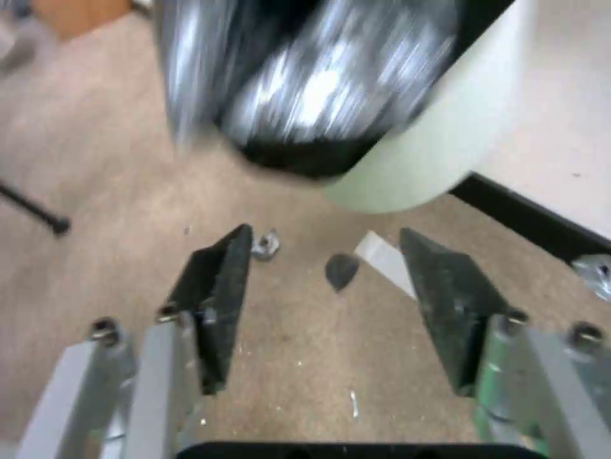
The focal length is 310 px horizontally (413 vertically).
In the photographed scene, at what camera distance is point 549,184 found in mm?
492

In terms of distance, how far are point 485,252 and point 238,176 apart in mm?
504

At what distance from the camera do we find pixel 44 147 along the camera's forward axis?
2.912 feet

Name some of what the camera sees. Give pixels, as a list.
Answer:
- cream-white bin (446,146)
- blurred bag (305,83)

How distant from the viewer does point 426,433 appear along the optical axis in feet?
1.339

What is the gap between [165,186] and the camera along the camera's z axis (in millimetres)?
731

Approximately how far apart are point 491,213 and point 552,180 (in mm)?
105

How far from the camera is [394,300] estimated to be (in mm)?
508

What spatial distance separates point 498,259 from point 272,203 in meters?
0.422

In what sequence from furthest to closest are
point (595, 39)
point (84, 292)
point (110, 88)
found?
point (110, 88), point (84, 292), point (595, 39)

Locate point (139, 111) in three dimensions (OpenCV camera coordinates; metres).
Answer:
(-0.506, -0.269, 0.929)

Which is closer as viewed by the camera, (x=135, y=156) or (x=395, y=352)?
(x=395, y=352)

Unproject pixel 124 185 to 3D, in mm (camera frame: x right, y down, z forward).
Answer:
(-447, -82, 756)

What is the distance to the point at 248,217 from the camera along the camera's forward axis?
0.624 meters

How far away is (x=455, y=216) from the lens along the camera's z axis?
581 mm

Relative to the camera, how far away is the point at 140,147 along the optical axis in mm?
831

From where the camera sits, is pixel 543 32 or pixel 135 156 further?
pixel 135 156

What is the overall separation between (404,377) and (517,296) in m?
0.216
